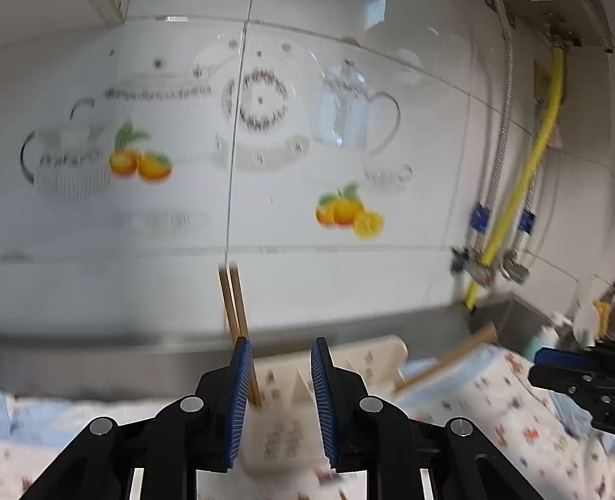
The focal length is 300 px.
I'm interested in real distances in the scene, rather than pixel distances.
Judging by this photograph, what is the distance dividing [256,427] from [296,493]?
12.6cm

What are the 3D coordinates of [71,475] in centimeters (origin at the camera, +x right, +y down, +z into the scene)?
(-5.3, 5.2, 3.8)

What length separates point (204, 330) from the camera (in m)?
0.352

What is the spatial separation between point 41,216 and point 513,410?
755mm

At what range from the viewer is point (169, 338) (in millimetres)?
330

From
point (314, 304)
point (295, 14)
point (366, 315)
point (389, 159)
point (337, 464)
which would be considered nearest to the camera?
point (337, 464)

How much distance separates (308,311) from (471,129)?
1.215ft

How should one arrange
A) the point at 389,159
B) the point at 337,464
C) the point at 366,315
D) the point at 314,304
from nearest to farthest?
the point at 337,464
the point at 389,159
the point at 314,304
the point at 366,315

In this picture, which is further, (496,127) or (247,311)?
(496,127)

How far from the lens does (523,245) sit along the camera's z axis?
56.5 centimetres

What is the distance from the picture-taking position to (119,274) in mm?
285

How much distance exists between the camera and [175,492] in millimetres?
42

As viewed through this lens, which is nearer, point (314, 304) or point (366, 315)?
point (314, 304)

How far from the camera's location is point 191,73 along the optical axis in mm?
241

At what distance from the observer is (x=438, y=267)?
1.546 feet

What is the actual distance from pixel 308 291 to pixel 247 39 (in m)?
0.306

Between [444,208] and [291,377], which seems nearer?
[291,377]

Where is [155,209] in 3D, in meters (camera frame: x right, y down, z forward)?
(-0.153, -0.043, 0.278)

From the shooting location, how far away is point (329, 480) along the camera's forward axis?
0.286m

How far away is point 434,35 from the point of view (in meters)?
0.315

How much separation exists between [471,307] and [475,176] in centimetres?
25.2

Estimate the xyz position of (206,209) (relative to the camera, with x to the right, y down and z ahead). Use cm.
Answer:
(-10.3, -4.3, 30.0)

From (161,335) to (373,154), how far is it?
0.339 m
